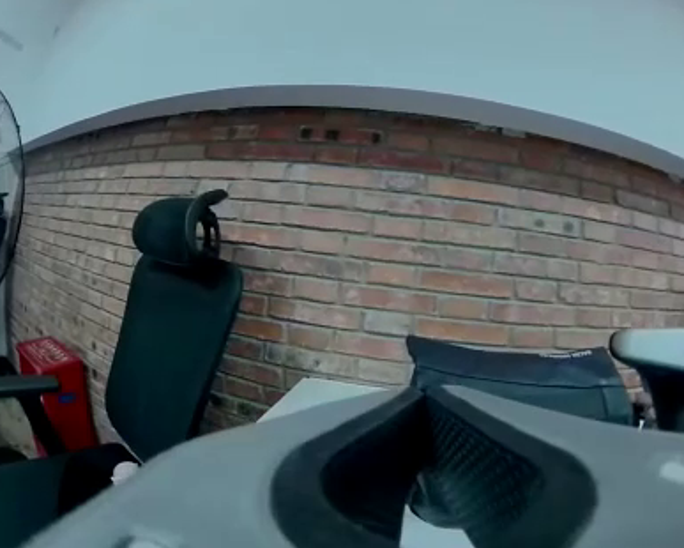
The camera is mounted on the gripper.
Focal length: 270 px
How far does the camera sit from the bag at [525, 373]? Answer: roughly 10.3 inches
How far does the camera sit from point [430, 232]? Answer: roughly 23.7 inches
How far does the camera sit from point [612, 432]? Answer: roughly 1.7 inches
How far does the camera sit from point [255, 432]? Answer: roughly 3.1 inches
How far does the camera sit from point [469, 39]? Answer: roughly 17.5 inches
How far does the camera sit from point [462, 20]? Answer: roughly 17.6 inches
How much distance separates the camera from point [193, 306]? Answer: roughly 20.3 inches
